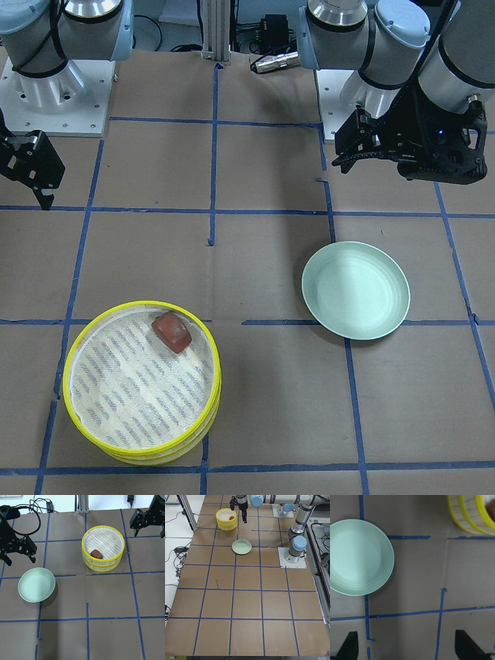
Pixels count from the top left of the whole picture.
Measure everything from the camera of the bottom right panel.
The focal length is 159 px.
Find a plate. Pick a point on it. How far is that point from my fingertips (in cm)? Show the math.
Where the fingertips would meet: pixel (405, 635), depth ≈ 16.0 cm
Plate: pixel (353, 556), depth ≈ 42.7 cm
Ahead = object depth − fingertip depth = 42.7 − 16.0 = 26.7 cm
Right of the fingertips ≈ -11.8 cm
Down from the fingertips ≈ -11.5 cm
Total distance = √(ahead² + right² + down²) = √(26.7² + (-11.8)² + (-11.5)²) = 31.4 cm
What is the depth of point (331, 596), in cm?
45.3
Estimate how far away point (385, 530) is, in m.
0.426
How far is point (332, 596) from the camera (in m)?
0.453
